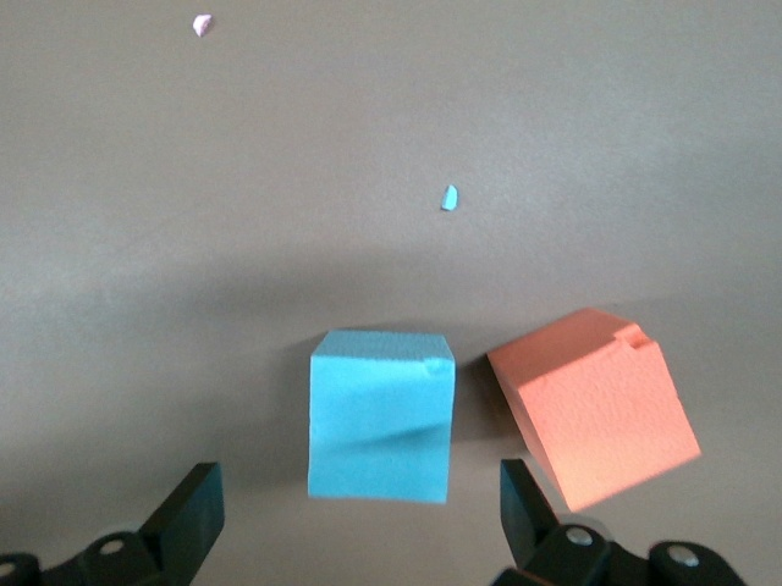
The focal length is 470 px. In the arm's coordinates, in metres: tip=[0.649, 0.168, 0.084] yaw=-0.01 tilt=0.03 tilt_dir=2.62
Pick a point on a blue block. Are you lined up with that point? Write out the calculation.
Blue block: at (380, 416)
Where the gripper would land: (369, 427)
Gap right in the image ≈ 0.005 m
Gap up in the image ≈ 0.005 m
Image right, in the arm's axes = (cos(yaw), sin(yaw)) = (cos(-0.01), sin(-0.01)) = (1.000, -0.010)
Image up, in the arm's axes = (-sin(yaw), cos(yaw)) = (0.010, 1.000)
Move = gap right × image right + gap up × image up = 0.005 × (1.000, -0.010) + 0.005 × (0.010, 1.000) = (0.005, 0.005) m
Goal = tip + move = (0.649, 0.168) + (0.005, 0.005) = (0.654, 0.173) m
Distance to move = √(0.005² + 0.005²) = 0.007 m
Lined up (within 0.02 m)? 0.007 < 0.02, so yes
